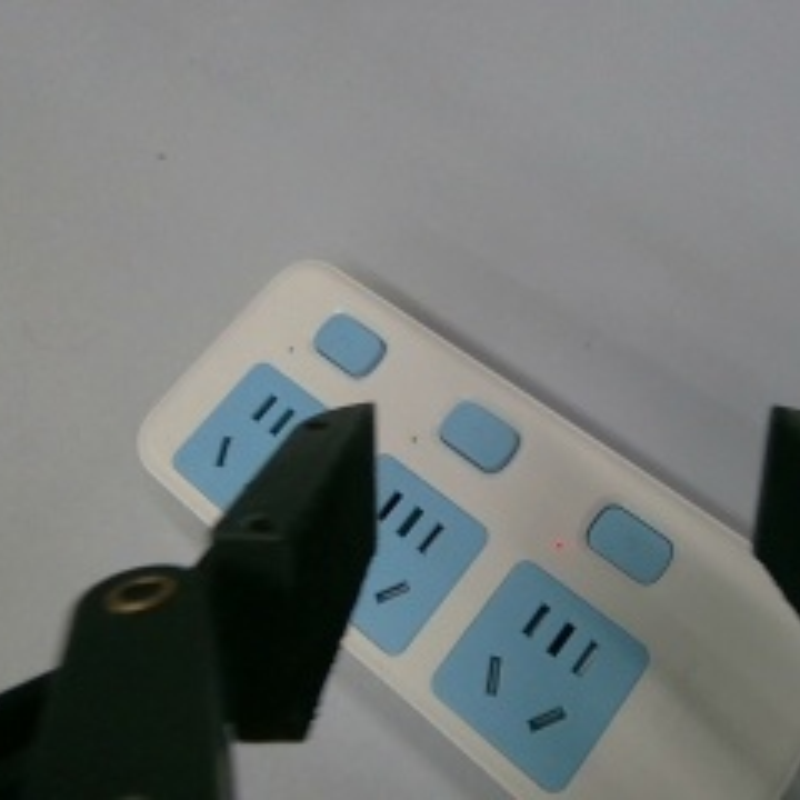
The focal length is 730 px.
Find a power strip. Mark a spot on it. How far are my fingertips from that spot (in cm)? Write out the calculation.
Where the fingertips would meet: pixel (552, 441), depth ≈ 11.2 cm
Power strip: pixel (578, 625), depth ≈ 15.0 cm
Ahead = object depth − fingertip depth = 15.0 − 11.2 = 3.8 cm
Right of the fingertips ≈ 0.8 cm
Down from the fingertips ≈ 4.0 cm
Distance = √(ahead² + right² + down²) = √(3.8² + 0.8² + 4.0²) = 5.6 cm
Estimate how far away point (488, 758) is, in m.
0.144
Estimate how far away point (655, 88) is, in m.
0.233
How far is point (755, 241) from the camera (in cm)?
20.9
